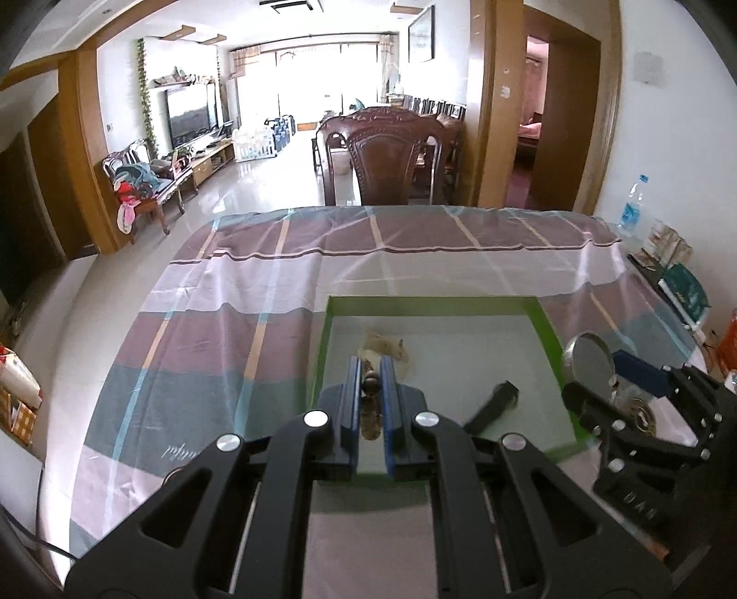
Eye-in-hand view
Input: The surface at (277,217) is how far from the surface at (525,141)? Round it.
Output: 177 inches
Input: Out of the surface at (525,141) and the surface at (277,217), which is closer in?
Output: The surface at (277,217)
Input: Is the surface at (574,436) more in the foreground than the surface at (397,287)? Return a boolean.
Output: True
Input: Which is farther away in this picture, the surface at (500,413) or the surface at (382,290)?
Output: The surface at (382,290)
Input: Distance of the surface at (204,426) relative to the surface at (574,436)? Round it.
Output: 18 inches
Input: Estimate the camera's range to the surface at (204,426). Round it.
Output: 11 inches
